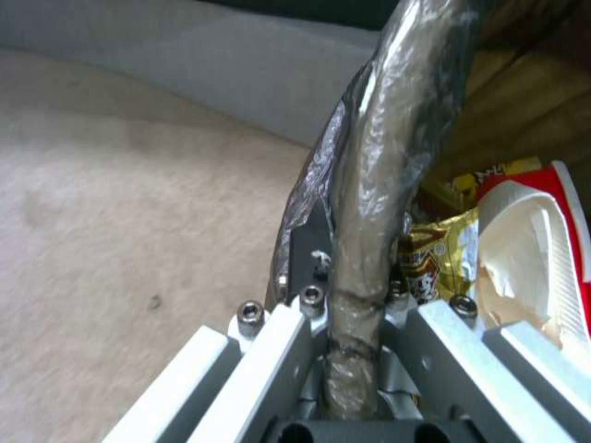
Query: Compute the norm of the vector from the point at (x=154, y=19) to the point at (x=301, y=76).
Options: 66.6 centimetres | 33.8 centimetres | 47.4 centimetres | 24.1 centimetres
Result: 24.1 centimetres
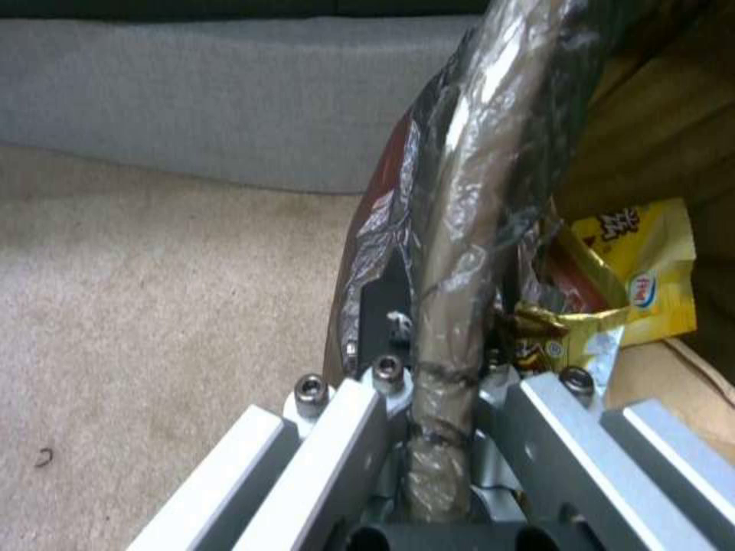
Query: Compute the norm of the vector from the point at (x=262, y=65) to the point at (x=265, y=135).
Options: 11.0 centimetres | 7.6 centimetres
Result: 7.6 centimetres
